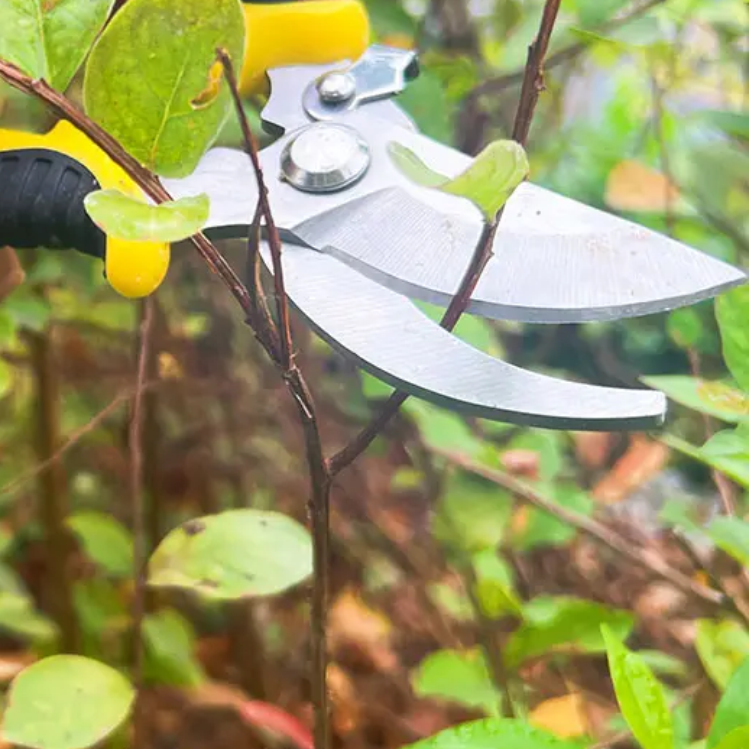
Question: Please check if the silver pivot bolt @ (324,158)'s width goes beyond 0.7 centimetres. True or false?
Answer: true

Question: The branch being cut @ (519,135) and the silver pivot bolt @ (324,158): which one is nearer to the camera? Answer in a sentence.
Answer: Of the silver pivot bolt @ (324,158) and the branch being cut @ (519,135), the one nearer the lens is the branch being cut.

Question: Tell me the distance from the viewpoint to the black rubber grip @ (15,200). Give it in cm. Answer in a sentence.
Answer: In camera coordinates, the black rubber grip @ (15,200) has a depth of 28.1 centimetres.

